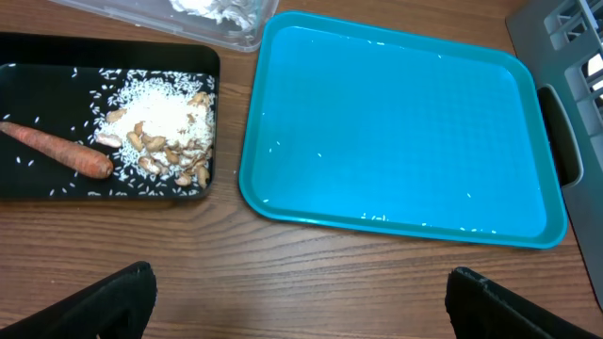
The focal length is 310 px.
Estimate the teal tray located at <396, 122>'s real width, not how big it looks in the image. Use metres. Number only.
0.414
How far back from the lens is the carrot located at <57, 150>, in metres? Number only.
0.307
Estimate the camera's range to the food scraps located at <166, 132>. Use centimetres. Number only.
34.0
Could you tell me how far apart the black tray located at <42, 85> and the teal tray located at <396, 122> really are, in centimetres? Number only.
43.3
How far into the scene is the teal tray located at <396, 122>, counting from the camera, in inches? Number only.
16.1
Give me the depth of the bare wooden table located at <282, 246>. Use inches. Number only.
13.2
